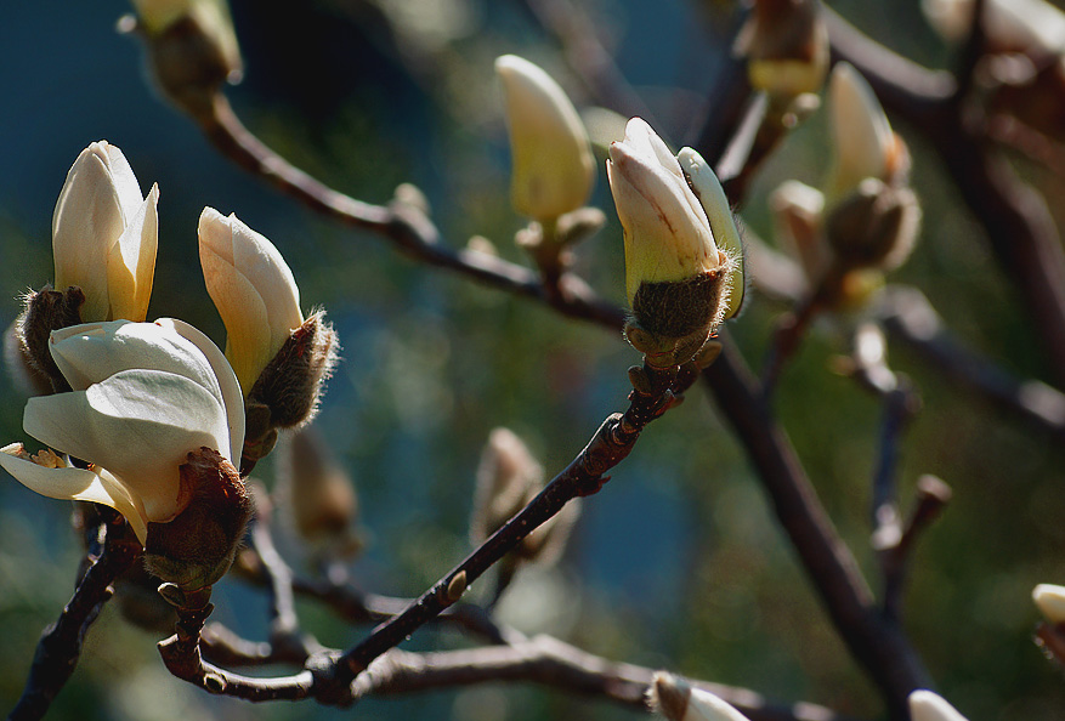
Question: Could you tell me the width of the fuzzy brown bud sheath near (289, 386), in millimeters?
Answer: 15 mm

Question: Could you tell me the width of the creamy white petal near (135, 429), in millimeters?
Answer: 30 mm

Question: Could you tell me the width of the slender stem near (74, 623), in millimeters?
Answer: 7 mm

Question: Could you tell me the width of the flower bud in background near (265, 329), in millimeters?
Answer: 24 mm

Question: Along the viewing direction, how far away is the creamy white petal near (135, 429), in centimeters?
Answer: About 32.1 cm.

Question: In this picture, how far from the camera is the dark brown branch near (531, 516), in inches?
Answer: I'd estimate 13.6 in.

